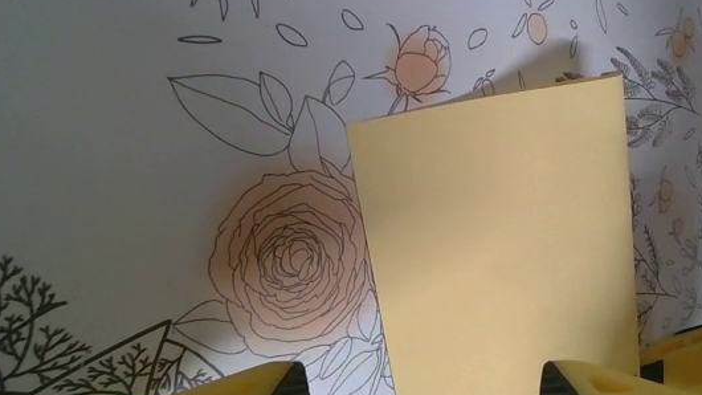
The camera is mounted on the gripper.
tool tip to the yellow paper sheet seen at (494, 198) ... 2.5 inches
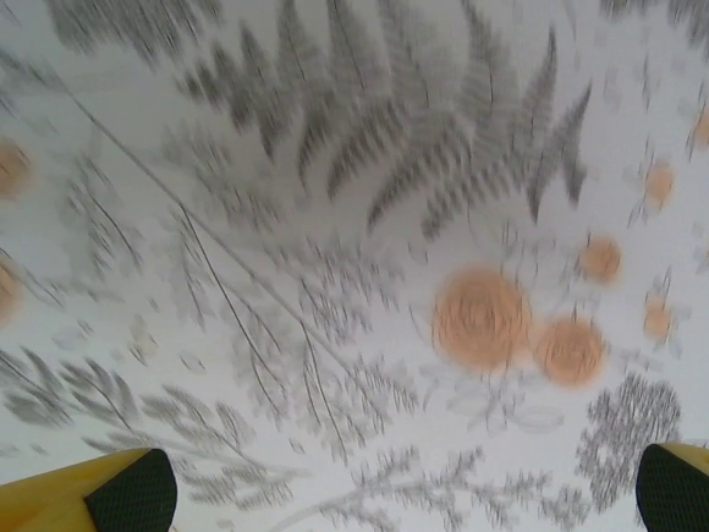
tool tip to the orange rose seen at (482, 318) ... 4.0 inches
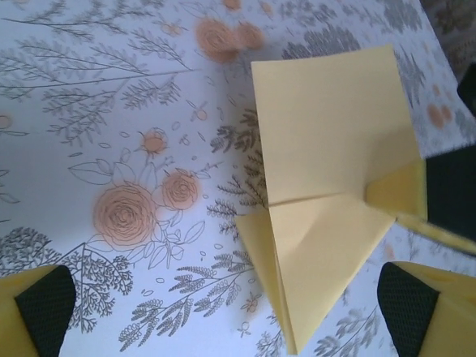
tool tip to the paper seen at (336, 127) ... 6.2 inches
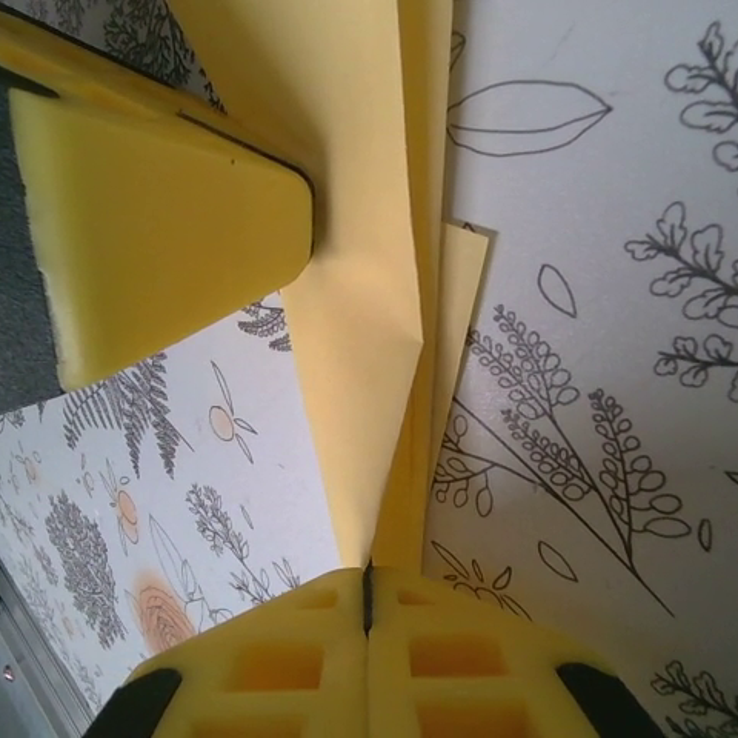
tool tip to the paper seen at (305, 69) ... 3.1 inches
